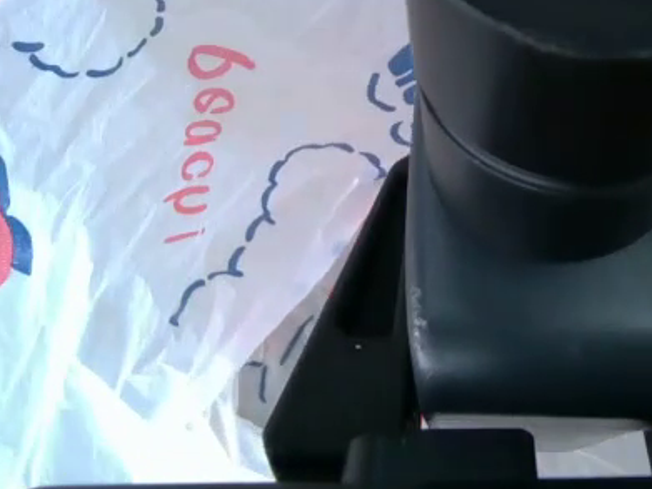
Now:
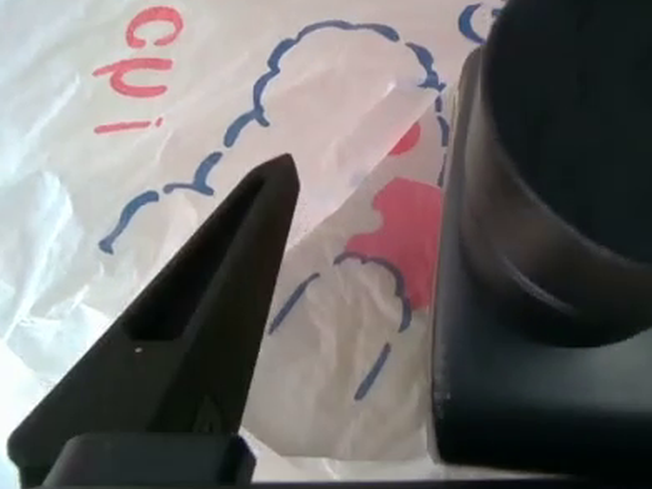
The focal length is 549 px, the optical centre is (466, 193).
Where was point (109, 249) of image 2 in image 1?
[176, 323]
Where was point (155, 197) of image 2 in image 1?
[203, 283]
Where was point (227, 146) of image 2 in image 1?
[248, 241]
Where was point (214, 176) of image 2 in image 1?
[241, 262]
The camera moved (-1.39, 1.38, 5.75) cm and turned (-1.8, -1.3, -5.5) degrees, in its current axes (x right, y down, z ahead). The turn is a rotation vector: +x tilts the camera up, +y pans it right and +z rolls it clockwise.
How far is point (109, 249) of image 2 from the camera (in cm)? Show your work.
Match in image 1: (176, 323)
Lens distortion: small
Corrected for the turn = (176, 323) rotated by (1.8, 1.3, 5.5) degrees = (183, 276)
Disparity in x = 183 − 109 = 74 px
Pixels from centre = 183 − 466 = -283 px
Depth = (focal length × move right − pixels from centre × move ahead) / disparity = (549 × (-1.39) − (-283) × 5.75) / 74 = (-763.11 − (-1627.25)) / 74 = 864.14 / 74 = 11.7 cm
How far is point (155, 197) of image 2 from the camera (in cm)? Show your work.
Match in image 1: (203, 283)
Lens distortion: small
Corrected for the turn = (203, 283) rotated by (1.8, 1.3, 5.5) degrees = (213, 240)
Disparity in x = 213 − 155 = 58 px
Pixels from centre = 213 − 466 = -253 px
Depth = (focal length × move right − pixels from centre × move ahead) / disparity = (549 × (-1.39) − (-253) × 5.75) / 58 = (-763.11 − (-1454.75)) / 58 = 691.64 / 58 = 11.9 cm
